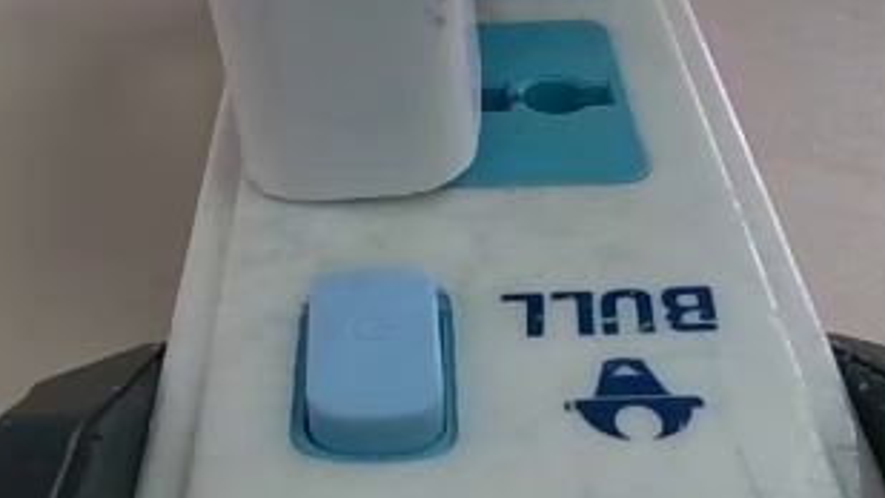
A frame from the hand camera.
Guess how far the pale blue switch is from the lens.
8.7 cm
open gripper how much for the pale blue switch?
1.1 cm
